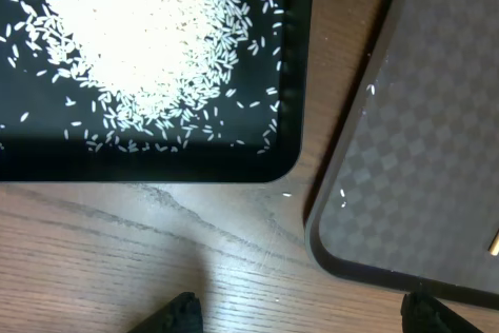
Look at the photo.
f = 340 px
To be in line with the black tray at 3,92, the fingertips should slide 0.179 m to the left.
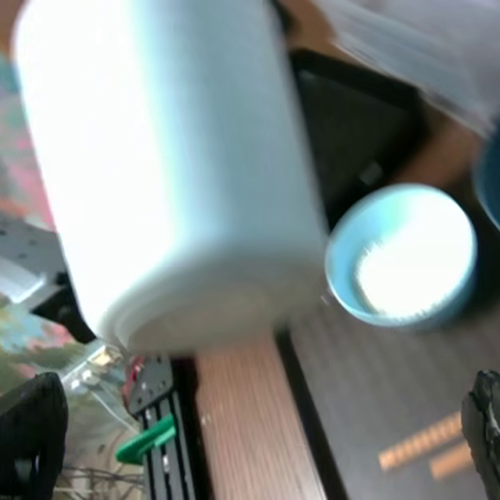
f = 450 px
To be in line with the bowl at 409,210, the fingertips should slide 0.126 m to the right.
